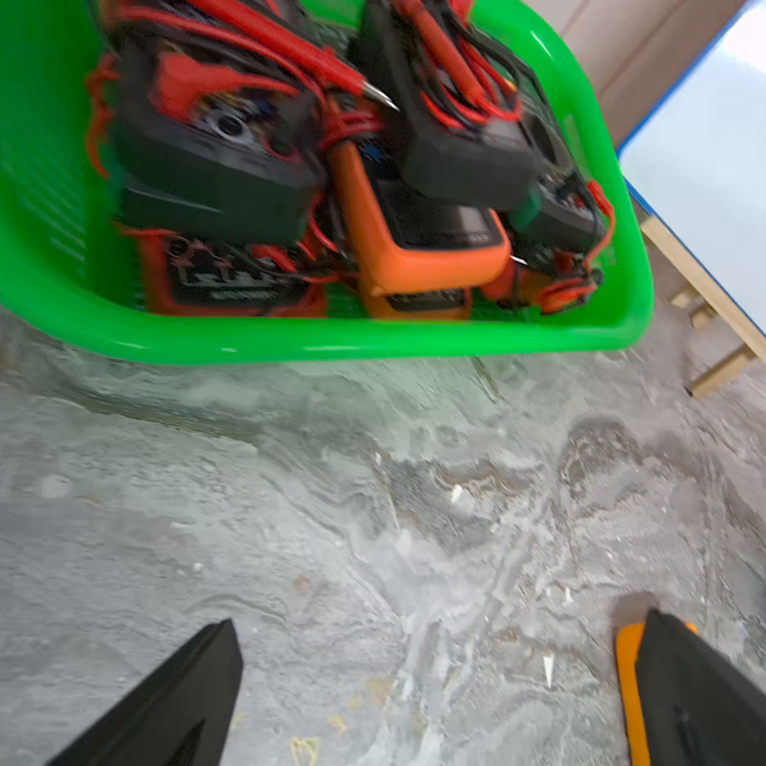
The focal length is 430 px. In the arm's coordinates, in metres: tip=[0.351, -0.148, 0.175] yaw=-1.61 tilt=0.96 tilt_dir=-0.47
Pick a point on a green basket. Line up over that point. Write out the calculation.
Green basket: pixel (14, 198)
Where the gripper would land: (282, 598)
Offset right in the picture ≈ -0.121 m
Offset up in the picture ≈ 0.123 m
Picture right, in the arm's axes = (cos(yaw), sin(yaw)) = (cos(-1.61), sin(-1.61)) = (-0.039, -0.999)
Picture up, in the arm's axes = (-sin(yaw), cos(yaw)) = (0.999, -0.039)
Move = offset right * picture right + offset up * picture up = -0.121 * (-0.039, -0.999) + 0.123 * (0.999, -0.039) = (0.128, 0.116) m
New position = tip + move = (0.351, -0.148) + (0.128, 0.116) = (0.479, -0.032) m
Length of the move = sqrt(0.128^2 + 0.116^2) = 0.173 m
Already lined up (within 0.02 m)? 0.173 >= 0.02, so no
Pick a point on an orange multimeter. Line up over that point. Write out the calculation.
Orange multimeter: pixel (427, 246)
Where the gripper would land: (282, 598)
Offset right in the picture ≈ 0.026 m
Offset up in the picture ≈ 0.148 m
Picture right, in the arm's axes = (cos(yaw), sin(yaw)) = (cos(-1.61), sin(-1.61)) = (-0.039, -0.999)
Picture up, in the arm's axes = (-sin(yaw), cos(yaw)) = (0.999, -0.039)
Move = offset right * picture right + offset up * picture up = 0.026 * (-0.039, -0.999) + 0.148 * (0.999, -0.039) = (0.147, -0.032) m
New position = tip + move = (0.351, -0.148) + (0.147, -0.032) = (0.498, -0.180) m
Length of the move = sqrt(0.147^2 + (-0.032)^2) = 0.150 m
Already lined up (within 0.02 m)? 0.150 >= 0.02, so no
